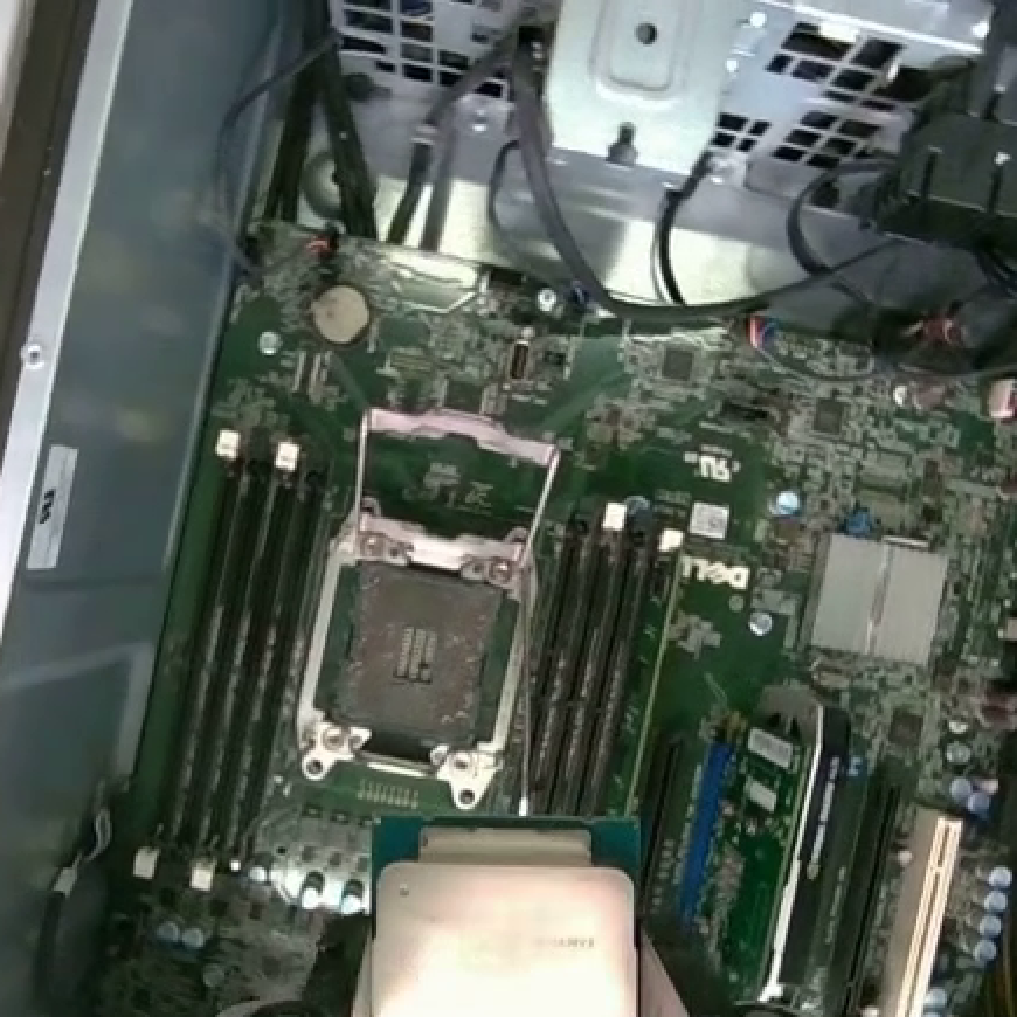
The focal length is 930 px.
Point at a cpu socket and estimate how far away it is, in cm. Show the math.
Location: (421, 613)
Edges: (323, 584), (527, 623)
Span in pixels = √((527 − 323)² + (623 − 584)²) = 208 px
True span ≈ 7.4 cm
Distance from the camera = focal length × true span / span in pixels = 930 × 7.4 / 208 = 33.1 cm
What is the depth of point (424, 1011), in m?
0.148
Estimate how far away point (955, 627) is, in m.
0.340
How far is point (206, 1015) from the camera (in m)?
0.333
